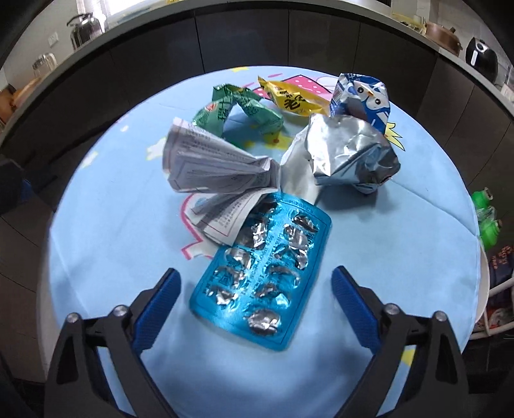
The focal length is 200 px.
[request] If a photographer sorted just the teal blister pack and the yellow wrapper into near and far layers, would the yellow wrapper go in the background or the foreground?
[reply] the background
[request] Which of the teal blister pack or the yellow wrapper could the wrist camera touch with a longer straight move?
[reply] the yellow wrapper
